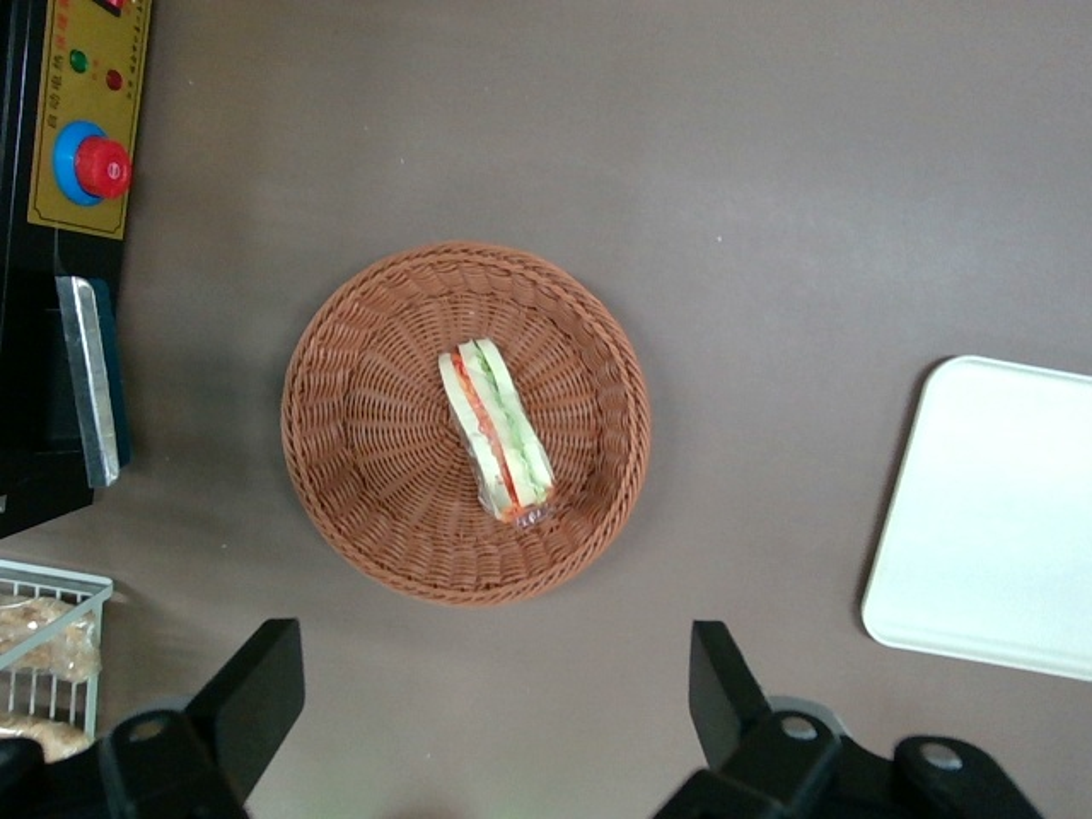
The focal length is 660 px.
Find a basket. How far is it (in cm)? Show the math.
Position in the image: (359, 495)
Edges: (286, 456), (646, 393)
Apparent span = √((646 - 286)² + (456 - 393)²) = 365 px
Physical span ≈ 29.2 cm
Depth = focal length · physical span / apparent span = 660 · 29.2 / 365 = 52.8 cm
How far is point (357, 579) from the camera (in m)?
0.61
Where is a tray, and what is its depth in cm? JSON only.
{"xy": [956, 563], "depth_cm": 58.2}
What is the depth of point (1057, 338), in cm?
54.7
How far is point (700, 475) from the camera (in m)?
0.58
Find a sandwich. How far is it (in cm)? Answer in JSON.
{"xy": [495, 430], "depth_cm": 48.5}
